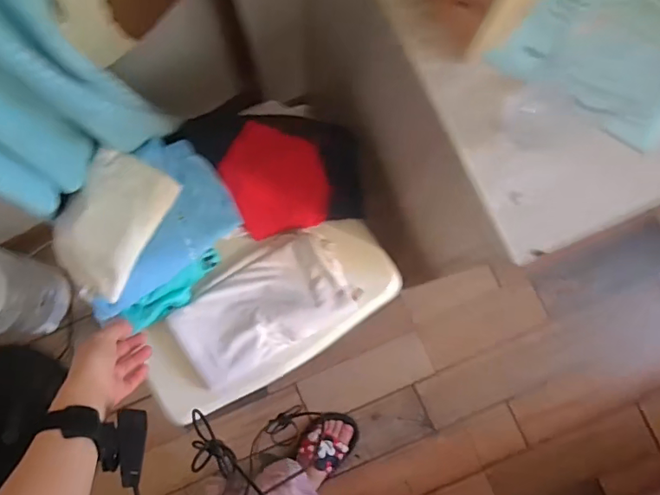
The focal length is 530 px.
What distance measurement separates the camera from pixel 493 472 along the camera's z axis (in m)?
1.202

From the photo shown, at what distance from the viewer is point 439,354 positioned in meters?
1.238

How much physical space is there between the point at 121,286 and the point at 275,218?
0.249m

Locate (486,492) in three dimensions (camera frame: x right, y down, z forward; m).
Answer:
(0.348, 0.556, 1.185)

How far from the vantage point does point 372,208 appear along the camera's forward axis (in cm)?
97.0

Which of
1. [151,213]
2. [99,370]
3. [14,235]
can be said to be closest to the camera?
[99,370]

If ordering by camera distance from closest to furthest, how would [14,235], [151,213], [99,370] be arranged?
1. [99,370]
2. [151,213]
3. [14,235]

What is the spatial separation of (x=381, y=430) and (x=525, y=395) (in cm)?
33.6

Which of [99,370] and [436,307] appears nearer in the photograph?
[99,370]

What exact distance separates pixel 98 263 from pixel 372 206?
0.481 meters

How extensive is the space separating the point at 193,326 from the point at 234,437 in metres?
0.481

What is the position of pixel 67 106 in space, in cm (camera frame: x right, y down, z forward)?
(-29.7, -15.9, 58.8)

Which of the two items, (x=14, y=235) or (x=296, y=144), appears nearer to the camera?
(x=296, y=144)

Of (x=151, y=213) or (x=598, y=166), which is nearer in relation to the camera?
(x=598, y=166)

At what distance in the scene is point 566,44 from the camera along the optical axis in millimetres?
536

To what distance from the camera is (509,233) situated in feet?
1.668

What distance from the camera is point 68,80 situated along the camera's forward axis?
0.554 metres

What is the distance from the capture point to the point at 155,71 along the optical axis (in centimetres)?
83.8

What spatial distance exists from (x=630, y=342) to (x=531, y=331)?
0.684 ft

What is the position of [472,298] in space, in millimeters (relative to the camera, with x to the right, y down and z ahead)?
(318, 122, 1252)

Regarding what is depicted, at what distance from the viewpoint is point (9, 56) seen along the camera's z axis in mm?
479

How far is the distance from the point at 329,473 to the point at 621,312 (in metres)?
0.751

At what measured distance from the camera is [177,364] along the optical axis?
78.9 centimetres
